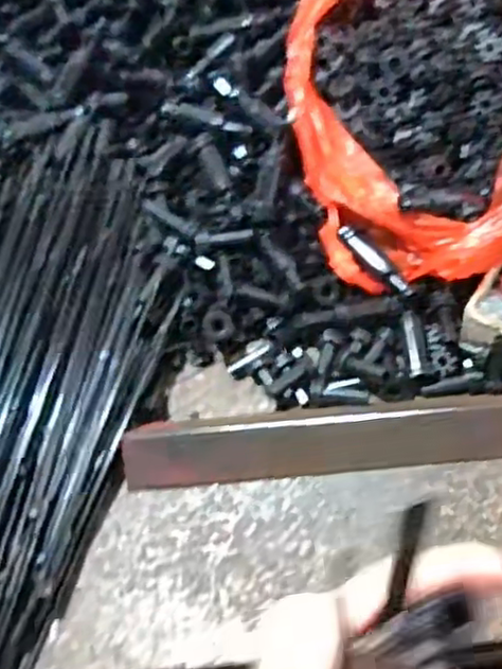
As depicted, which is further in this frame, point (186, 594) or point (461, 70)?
point (461, 70)

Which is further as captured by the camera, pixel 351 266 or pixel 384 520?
pixel 351 266

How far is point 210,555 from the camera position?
1.459 feet

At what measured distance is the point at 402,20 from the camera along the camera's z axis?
0.541m

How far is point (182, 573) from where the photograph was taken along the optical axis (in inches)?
17.33

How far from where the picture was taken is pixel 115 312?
51.1cm

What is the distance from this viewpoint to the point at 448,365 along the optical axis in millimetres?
488

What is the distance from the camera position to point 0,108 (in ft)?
2.181

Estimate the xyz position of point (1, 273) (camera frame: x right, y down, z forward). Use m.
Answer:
(-0.157, -0.036, 0.517)

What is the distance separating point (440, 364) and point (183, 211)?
0.210 metres

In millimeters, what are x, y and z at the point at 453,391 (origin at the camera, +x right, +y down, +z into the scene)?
(136, 39, 472)

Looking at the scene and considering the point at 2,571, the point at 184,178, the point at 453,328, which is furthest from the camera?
the point at 184,178

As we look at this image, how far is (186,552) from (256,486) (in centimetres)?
6.0

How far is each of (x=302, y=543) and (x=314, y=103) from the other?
0.290m

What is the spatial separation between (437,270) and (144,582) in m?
0.274

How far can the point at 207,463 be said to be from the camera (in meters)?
0.476

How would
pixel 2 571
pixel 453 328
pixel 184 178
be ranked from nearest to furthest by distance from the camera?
pixel 2 571, pixel 453 328, pixel 184 178

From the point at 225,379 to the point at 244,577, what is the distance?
147 millimetres

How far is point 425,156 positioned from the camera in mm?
496

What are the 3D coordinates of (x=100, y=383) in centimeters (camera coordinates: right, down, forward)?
(-9.4, 3.4, 49.0)

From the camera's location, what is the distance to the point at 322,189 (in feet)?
1.696

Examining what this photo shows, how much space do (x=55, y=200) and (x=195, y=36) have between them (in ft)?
0.628
